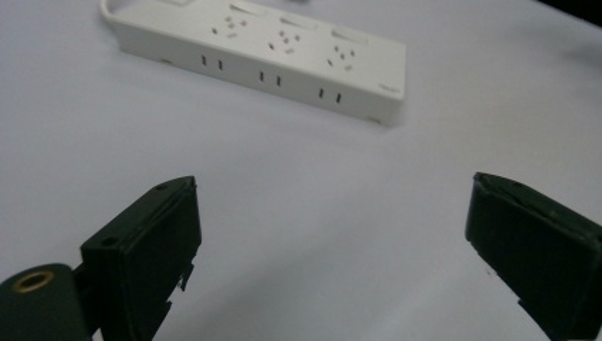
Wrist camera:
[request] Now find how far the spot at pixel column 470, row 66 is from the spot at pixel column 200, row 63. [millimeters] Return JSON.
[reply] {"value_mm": 257}
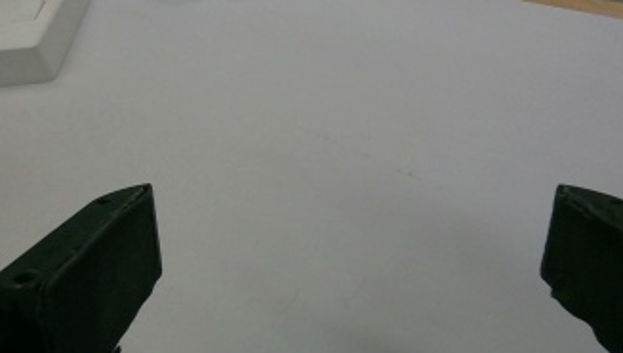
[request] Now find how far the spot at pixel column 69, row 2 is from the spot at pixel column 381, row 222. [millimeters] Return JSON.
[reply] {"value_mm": 277}
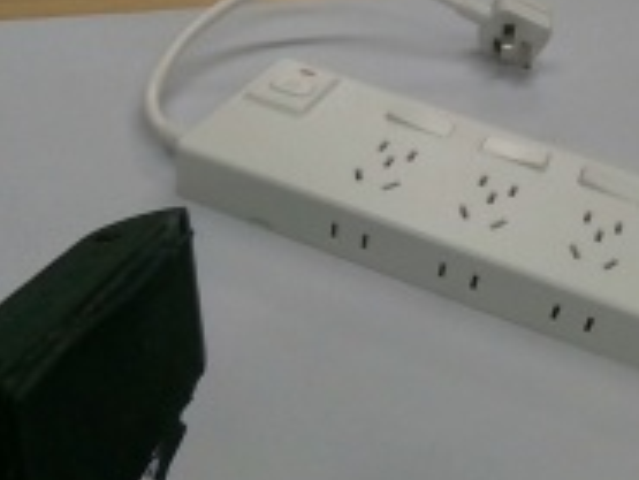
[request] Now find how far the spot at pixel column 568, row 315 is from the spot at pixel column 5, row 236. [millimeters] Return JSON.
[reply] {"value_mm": 205}
